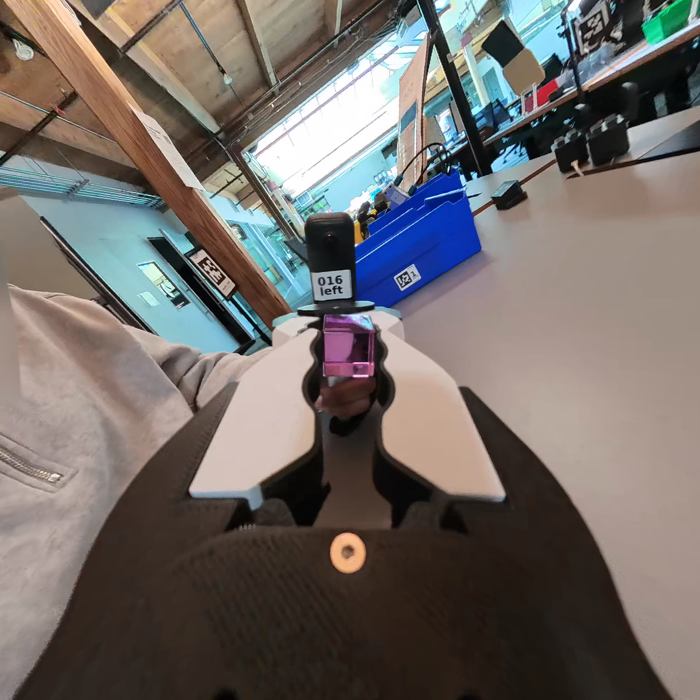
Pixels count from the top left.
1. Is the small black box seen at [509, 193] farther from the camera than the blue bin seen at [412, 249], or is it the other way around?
The small black box.
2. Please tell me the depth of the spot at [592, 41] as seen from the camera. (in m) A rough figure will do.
Around 2.35 m.
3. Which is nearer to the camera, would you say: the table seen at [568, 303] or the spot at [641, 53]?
The table seen at [568, 303].
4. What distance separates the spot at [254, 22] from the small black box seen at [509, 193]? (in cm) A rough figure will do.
Around 466 cm.
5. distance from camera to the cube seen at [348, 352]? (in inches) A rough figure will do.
Around 5 in.
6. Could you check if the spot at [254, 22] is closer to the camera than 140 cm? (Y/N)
N.
